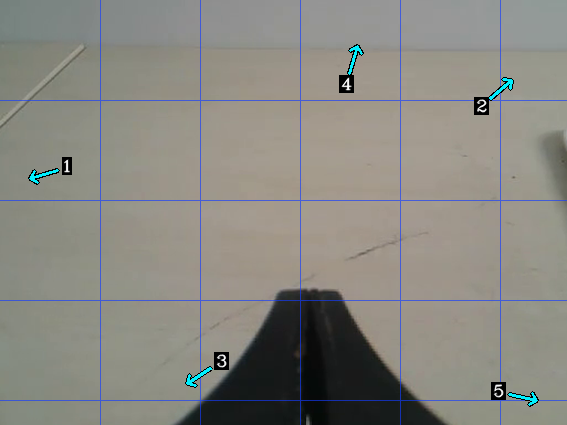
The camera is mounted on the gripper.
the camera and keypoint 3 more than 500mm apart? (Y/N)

N

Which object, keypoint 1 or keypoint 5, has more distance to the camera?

Keypoint 1 sits farther back.

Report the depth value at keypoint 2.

Roughly 574mm from the viewpoint.

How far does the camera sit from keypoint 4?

I'd say 657mm.

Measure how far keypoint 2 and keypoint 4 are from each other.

187mm or so.

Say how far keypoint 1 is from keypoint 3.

Roughly 264mm in a straight line.

